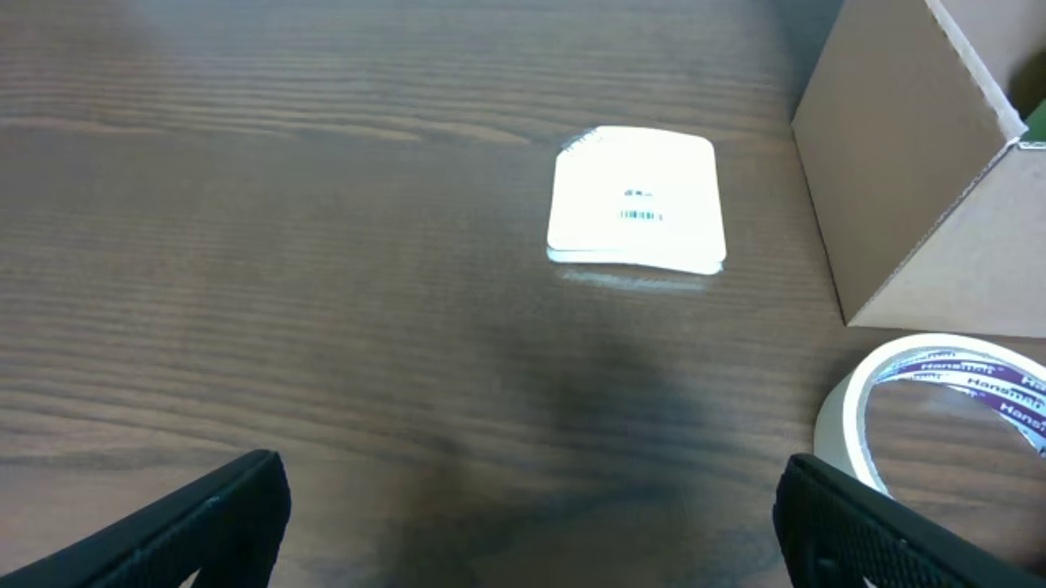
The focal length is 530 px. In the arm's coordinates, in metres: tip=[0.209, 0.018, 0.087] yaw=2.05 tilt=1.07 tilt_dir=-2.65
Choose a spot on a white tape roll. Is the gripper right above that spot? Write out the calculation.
White tape roll: pixel (960, 361)
Where the gripper would land: (531, 567)
Gap right in the picture ≈ 0.157 m
Gap up in the picture ≈ 0.064 m
Picture right, in the arm's axes = (cos(yaw), sin(yaw)) = (cos(2.05), sin(2.05)) = (-0.461, 0.887)
Picture up, in the arm's axes = (-sin(yaw), cos(yaw)) = (-0.887, -0.461)
Move = gap right × picture right + gap up × picture up = 0.157 × (-0.461, 0.887) + 0.064 × (-0.887, -0.461) = (-0.129, 0.110) m
Target = tip + move = (0.209, 0.018) + (-0.129, 0.110) = (0.080, 0.128) m
Distance to move = √((-0.129)² + 0.110²) = 0.170 m
Lined up (within 0.02 m)? 0.170 ≥ 0.02, so no
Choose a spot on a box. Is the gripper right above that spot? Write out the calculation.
Box: pixel (924, 169)
Where the gripper would land: (531, 567)
Gap right in the picture ≈ 0.133 m
Gap up in the picture ≈ 0.109 m
Picture right, in the arm's axes = (cos(yaw), sin(yaw)) = (cos(2.05), sin(2.05)) = (-0.461, 0.887)
Picture up, in the arm's axes = (-sin(yaw), cos(yaw)) = (-0.887, -0.461)
Move = gap right × picture right + gap up × picture up = 0.133 × (-0.461, 0.887) + 0.109 × (-0.887, -0.461) = (-0.158, 0.068) m
Target = tip + move = (0.209, 0.018) + (-0.158, 0.068) = (0.051, 0.086) m
Distance to move = √((-0.158)² + 0.068²) = 0.172 m
Lined up (within 0.02 m)? 0.172 ≥ 0.02, so no
